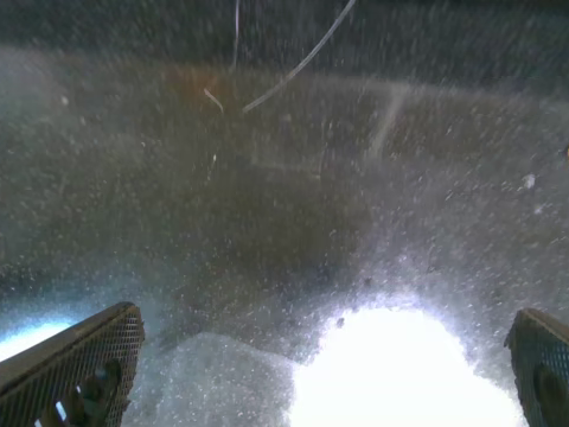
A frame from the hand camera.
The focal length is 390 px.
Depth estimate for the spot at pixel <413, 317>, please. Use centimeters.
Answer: 29.3 cm
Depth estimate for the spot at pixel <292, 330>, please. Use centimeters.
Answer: 29.9 cm
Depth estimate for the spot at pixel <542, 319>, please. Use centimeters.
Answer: 8.3 cm
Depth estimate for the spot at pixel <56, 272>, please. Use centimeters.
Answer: 32.4 cm
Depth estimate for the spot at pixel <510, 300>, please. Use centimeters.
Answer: 28.9 cm
